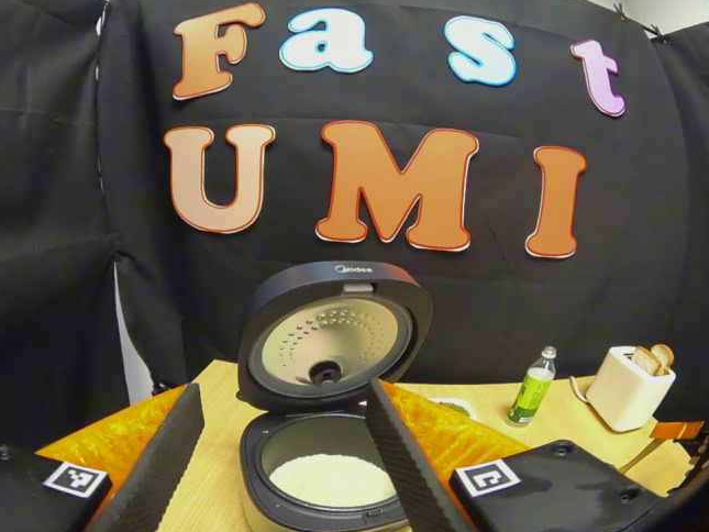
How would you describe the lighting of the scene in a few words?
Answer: Bright and fairly even
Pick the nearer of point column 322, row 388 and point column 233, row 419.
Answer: point column 322, row 388
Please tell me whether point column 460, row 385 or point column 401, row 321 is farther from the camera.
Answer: point column 460, row 385
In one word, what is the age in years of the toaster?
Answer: Unknown
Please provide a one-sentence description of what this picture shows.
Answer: A two-fingered gripper is positioned before an open rice cooker on a light wooden table, with a bottle, a toaster holding bread, and a black backdrop bearing large decorative letters behind it.
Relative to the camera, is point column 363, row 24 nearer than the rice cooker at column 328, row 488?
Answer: no
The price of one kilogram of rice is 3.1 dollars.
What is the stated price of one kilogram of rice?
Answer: The stated price of one kilogram of rice is 3.1 dollars.
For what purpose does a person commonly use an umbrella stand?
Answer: An umbrella stand is commonly used to hold umbrellas upright when they are not in use.
